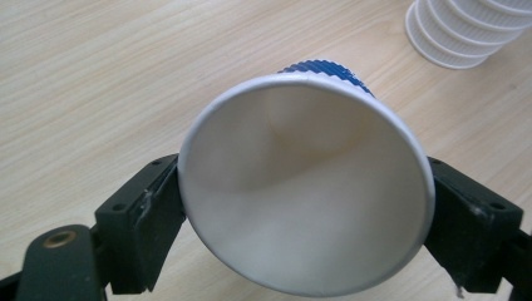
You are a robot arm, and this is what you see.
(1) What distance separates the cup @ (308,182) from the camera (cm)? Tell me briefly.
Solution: The depth of the cup @ (308,182) is 11.3 cm.
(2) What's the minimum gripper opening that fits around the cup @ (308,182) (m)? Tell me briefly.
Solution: The width across the cup @ (308,182) works out to 0.069 m.
